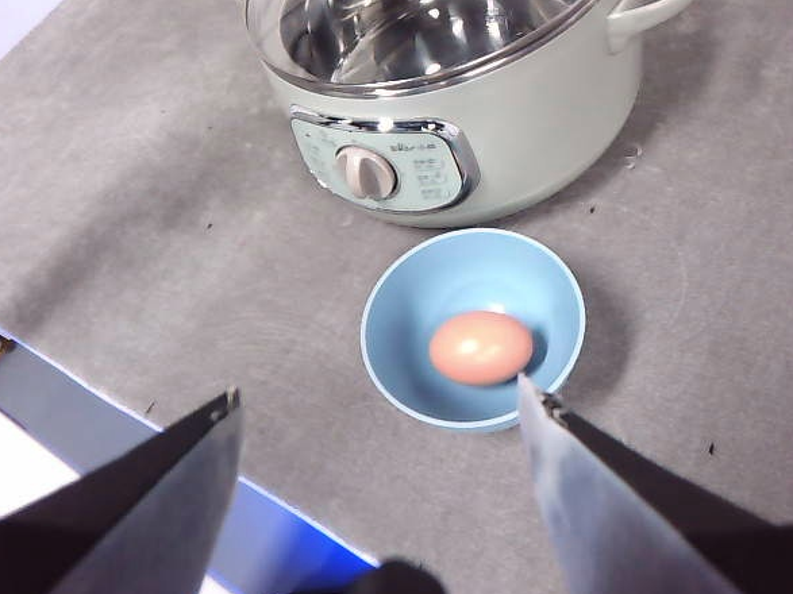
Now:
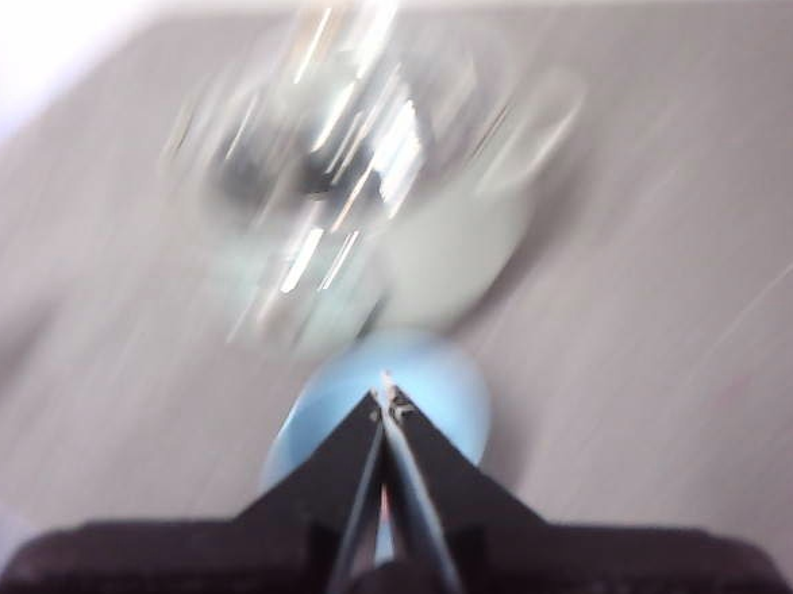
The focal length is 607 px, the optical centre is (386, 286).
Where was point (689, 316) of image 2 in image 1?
out of view
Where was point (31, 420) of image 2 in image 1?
[114, 297]
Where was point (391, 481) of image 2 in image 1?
on the gripper
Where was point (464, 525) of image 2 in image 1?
on the gripper
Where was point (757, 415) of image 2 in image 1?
out of view
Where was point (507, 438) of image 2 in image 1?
[602, 335]
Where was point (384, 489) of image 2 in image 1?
on the gripper
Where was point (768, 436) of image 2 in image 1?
out of view
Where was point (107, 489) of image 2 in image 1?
[189, 366]
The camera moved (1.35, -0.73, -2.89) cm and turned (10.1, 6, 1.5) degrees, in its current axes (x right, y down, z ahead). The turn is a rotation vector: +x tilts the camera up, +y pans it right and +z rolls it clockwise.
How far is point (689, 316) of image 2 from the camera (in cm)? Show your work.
Match in image 1: out of view, so can't triangulate
Depth by eye ≈ 41.5 cm
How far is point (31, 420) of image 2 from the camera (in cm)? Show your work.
Match in image 1: (114, 297)
Lens distortion: small
Corrected for the turn = (114, 297) rotated by (-10.1, -6, -1.5) degrees = (29, 418)
Disparity in x = 29 − 31 = -2 px, too small to triangulate
Depth by eye ≈ 48.6 cm
